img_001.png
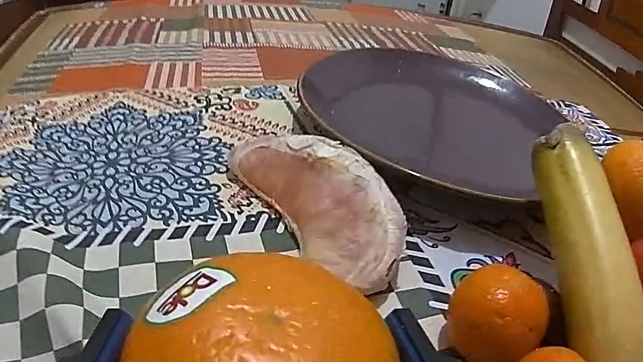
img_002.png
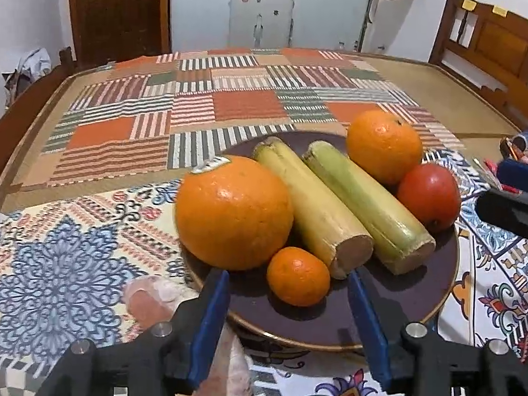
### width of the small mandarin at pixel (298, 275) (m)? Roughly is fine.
0.03

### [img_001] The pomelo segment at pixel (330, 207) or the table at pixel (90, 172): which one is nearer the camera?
pomelo segment

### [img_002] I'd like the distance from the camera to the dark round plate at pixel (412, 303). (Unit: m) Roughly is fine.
0.15

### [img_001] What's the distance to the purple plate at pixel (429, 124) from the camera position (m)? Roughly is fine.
0.26

